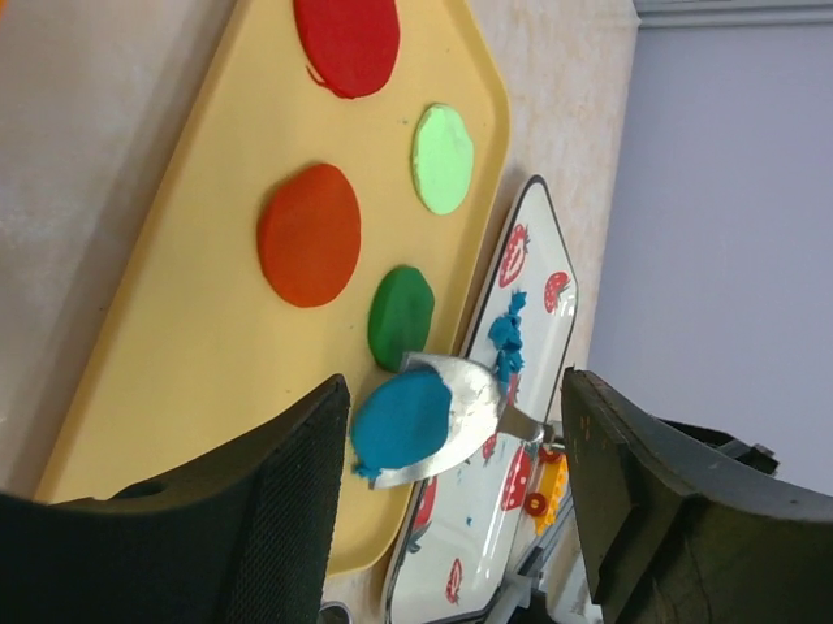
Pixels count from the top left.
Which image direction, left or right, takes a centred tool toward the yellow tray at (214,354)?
Left.

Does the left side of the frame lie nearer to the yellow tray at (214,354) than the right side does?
Yes.

